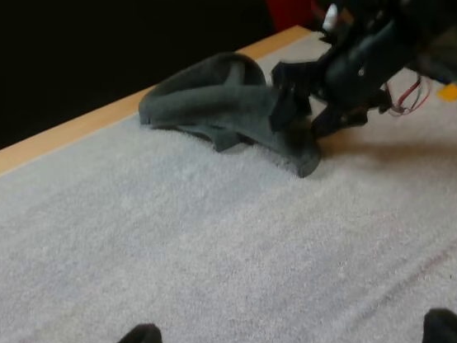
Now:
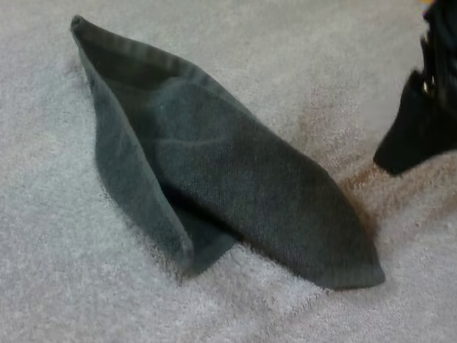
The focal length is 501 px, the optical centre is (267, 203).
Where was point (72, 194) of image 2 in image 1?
hidden
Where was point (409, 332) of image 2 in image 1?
out of view
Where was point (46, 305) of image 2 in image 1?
out of view
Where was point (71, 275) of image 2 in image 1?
out of view
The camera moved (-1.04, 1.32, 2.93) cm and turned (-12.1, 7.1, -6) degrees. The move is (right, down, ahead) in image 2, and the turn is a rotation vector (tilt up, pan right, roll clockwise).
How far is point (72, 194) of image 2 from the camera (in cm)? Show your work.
Match in image 1: hidden, so can't triangulate
Estimated depth ≈ 33.3 cm
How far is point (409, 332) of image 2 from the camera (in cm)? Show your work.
Match in image 1: out of view, so can't triangulate
Estimated depth ≈ 31.1 cm
